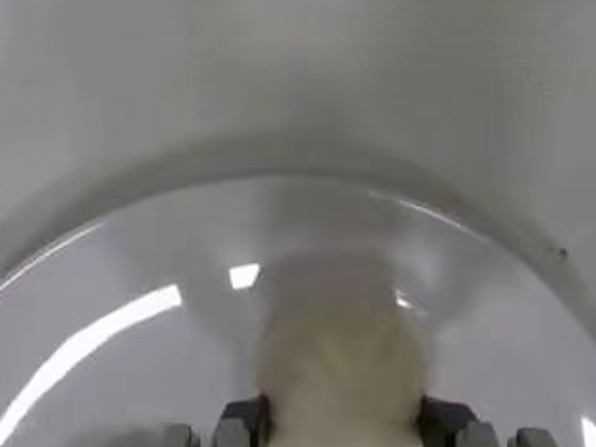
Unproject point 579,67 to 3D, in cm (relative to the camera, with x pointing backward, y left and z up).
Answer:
(-29.0, -13.2, 7.3)

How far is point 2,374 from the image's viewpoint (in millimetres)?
237

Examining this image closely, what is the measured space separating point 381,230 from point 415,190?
36 mm

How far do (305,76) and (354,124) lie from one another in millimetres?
29

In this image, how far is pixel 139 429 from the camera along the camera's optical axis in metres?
0.247

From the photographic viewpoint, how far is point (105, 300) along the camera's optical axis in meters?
0.243

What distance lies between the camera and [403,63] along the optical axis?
0.909ft

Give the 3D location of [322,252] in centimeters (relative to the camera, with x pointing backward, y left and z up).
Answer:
(-24.9, -1.0, -1.2)

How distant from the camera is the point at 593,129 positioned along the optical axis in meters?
0.290

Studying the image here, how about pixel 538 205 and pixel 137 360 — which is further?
pixel 538 205

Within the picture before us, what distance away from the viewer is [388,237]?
251 mm

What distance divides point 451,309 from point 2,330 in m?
0.176

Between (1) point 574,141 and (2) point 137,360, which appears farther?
(1) point 574,141

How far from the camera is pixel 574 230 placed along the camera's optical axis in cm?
28.6

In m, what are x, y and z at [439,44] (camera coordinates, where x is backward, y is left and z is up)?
(-0.280, -0.063, 0.079)

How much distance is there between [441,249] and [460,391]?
2.36 inches

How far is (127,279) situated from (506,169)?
0.173 meters

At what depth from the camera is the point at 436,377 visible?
25.5 centimetres

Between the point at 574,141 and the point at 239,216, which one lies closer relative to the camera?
the point at 239,216

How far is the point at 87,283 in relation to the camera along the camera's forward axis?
0.241 m

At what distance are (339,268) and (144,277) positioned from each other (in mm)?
77
